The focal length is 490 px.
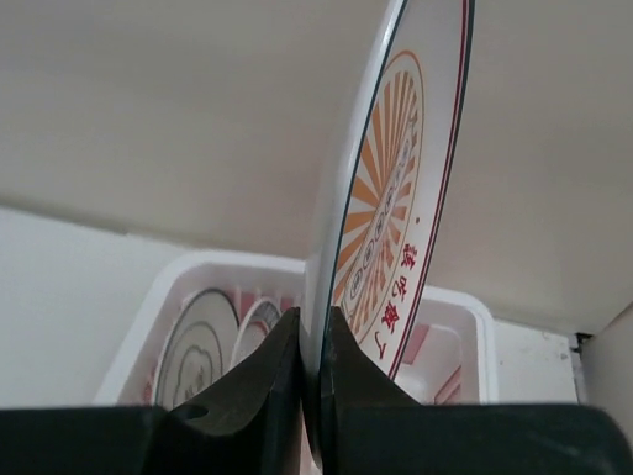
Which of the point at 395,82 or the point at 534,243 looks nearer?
the point at 395,82

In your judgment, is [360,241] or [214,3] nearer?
[360,241]

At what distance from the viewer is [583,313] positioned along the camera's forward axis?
2.004ft

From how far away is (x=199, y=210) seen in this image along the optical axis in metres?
0.612

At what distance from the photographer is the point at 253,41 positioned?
440mm

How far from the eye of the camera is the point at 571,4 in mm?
366

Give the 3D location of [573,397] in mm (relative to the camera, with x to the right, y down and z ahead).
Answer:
(312, 195, 571)

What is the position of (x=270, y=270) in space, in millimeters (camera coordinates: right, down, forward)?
(-43, 32, 462)

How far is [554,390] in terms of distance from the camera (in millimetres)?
574

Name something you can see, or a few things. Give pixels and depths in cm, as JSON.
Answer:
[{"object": "plate", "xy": [399, 178], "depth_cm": 19.1}]

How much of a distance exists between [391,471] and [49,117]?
24.42 inches

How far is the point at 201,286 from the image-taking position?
18.40 inches

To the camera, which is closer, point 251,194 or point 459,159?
point 459,159

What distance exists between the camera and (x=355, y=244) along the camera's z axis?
0.541 feet

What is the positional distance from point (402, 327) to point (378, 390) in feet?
0.502

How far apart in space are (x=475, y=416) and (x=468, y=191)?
1.652 ft

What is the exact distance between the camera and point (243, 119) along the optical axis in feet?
1.647

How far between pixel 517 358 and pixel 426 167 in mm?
475
